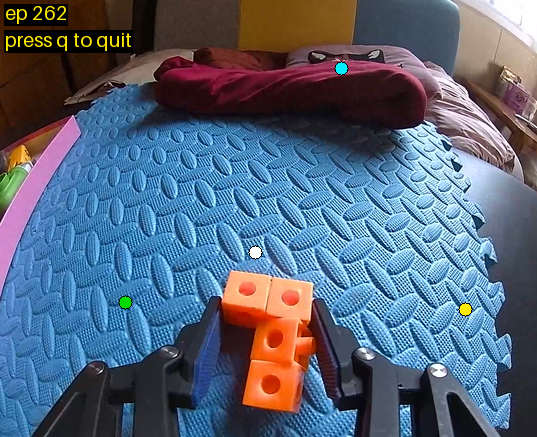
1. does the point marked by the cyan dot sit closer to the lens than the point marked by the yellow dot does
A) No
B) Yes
A
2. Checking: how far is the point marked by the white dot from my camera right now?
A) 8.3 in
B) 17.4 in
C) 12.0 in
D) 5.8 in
D
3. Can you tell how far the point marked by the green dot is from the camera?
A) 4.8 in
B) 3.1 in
A
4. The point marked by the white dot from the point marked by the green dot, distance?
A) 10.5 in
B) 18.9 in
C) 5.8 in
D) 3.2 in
D
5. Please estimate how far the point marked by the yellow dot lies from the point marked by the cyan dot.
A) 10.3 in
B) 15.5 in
A
